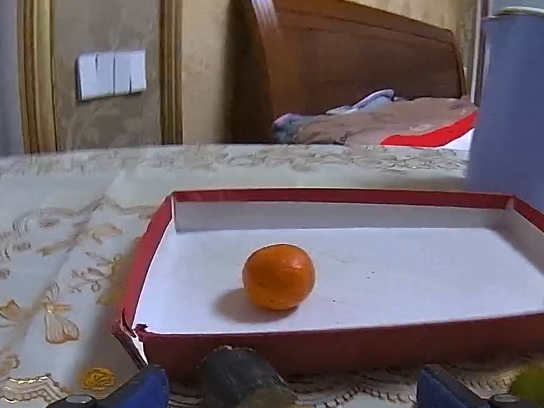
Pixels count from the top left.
Prompt: Which way should the green round fruit seen at column 543, row 390 slide to get farther from the centre of the photo, left or right?
(a) right (b) left
Response: a

Prompt: If someone named the wrong side of the green round fruit seen at column 543, row 390 for the orange mandarin seen at column 279, row 276 from the camera's view, which side would the error say: left or right?
(a) left (b) right
Response: b

Prompt: In top-left-origin pixel coordinates, would checking whether the y of the green round fruit seen at column 543, row 390 is below the y of the orange mandarin seen at column 279, row 276 numerically return true?
(a) yes (b) no
Response: b

